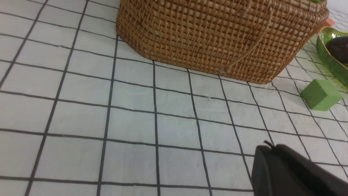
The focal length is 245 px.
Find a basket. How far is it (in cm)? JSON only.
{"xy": [218, 41], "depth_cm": 29.5}
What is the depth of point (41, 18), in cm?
30.3
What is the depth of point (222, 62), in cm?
32.2
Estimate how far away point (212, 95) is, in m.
0.317
